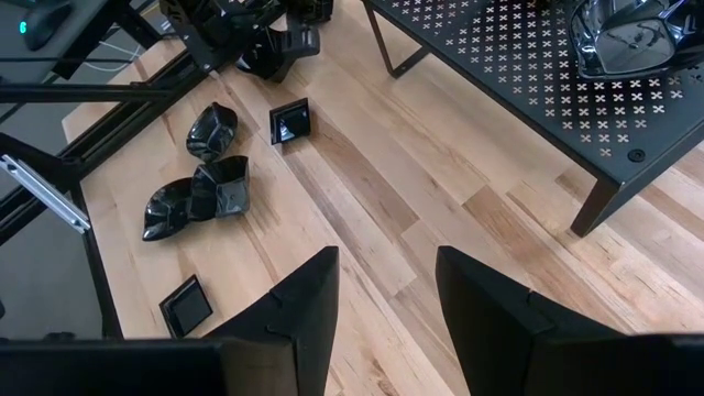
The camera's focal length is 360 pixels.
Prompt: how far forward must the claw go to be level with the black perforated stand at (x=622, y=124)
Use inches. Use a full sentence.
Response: In the gripper's forward direction, the gap from the tips to the black perforated stand at (x=622, y=124) measures 6.2 inches.

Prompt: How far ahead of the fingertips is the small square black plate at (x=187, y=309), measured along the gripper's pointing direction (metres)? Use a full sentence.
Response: In the pointing direction, the distance still to close between the jaws and the small square black plate at (x=187, y=309) is 0.277 metres.

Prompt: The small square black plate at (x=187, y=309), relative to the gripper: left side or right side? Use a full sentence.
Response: To reach the small square black plate at (x=187, y=309), the hand has to go left.

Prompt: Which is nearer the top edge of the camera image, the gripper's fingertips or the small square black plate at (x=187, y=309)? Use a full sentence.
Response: The gripper's fingertips are closer to the top edge than the small square black plate at (x=187, y=309).

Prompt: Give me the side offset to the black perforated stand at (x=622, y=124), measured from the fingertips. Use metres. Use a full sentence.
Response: The side offset from the fingertips to the black perforated stand at (x=622, y=124) works out to 0.175 metres to the right.

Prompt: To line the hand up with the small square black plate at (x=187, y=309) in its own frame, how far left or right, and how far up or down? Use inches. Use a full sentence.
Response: In the tool frame, pointing the fingers straight at the small square black plate at (x=187, y=309) calls for a shift of 9.1 inches to the left and 9.3 inches down.

